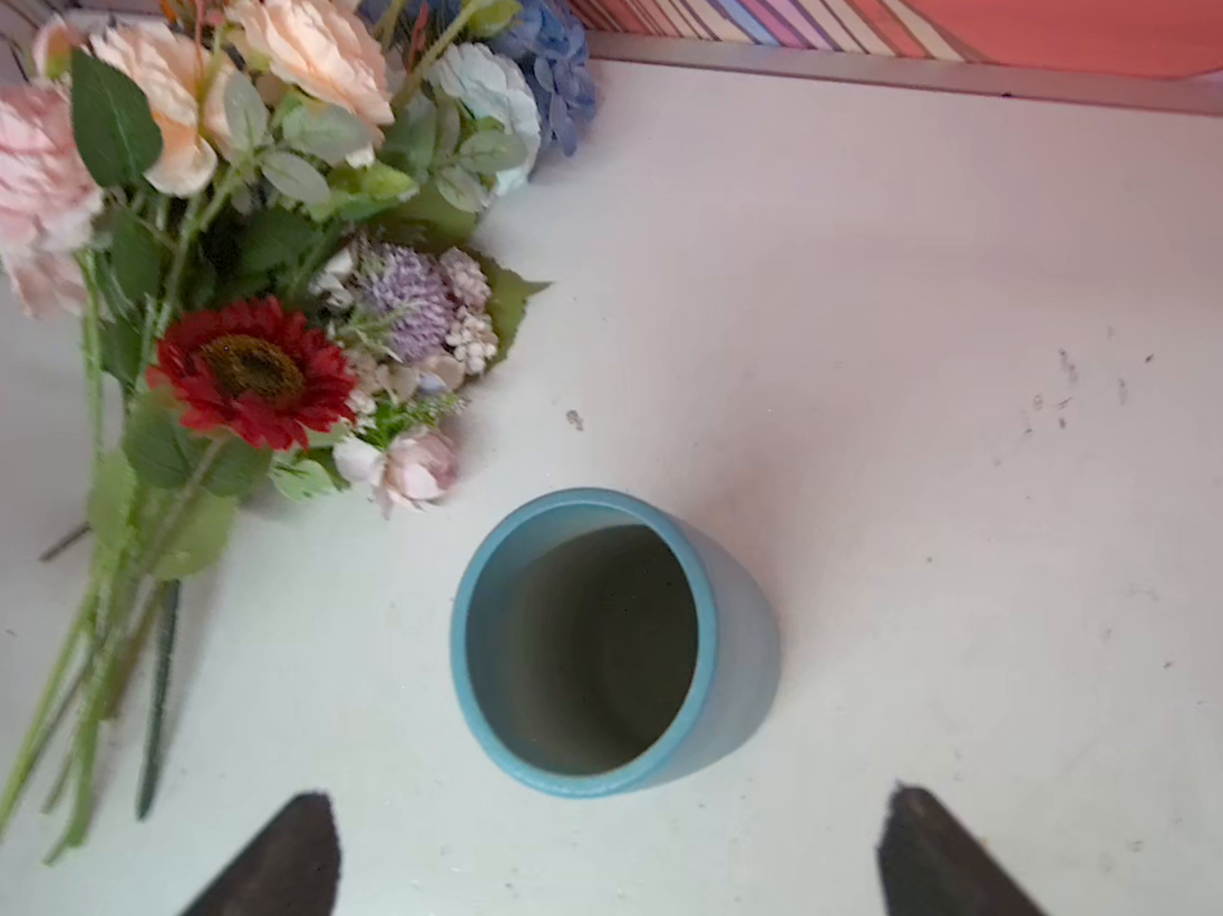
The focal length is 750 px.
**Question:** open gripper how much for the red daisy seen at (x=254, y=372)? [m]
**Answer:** 0.079

